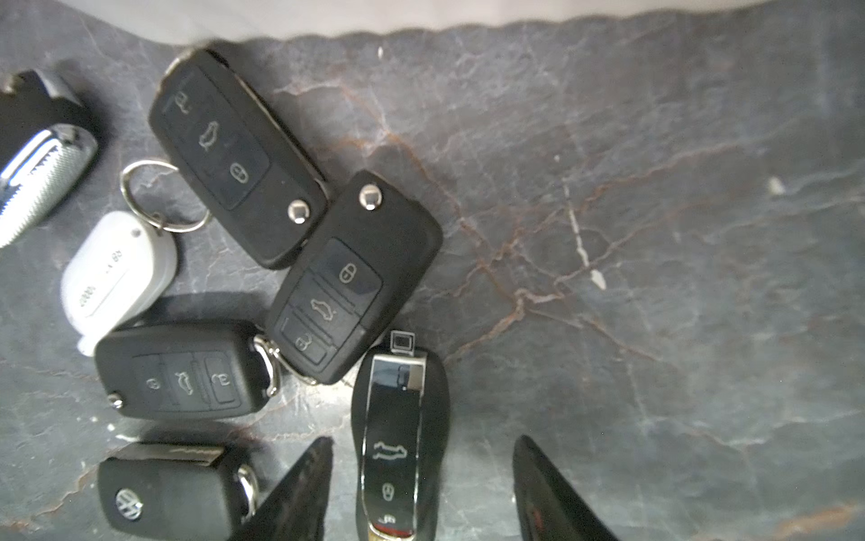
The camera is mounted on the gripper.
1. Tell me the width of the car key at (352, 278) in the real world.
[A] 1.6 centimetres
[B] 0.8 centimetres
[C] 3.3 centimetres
C
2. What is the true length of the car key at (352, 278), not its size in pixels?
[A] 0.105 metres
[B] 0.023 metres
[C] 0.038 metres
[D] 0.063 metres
D
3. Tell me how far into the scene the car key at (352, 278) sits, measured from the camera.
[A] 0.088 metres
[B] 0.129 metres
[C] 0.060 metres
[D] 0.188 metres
A
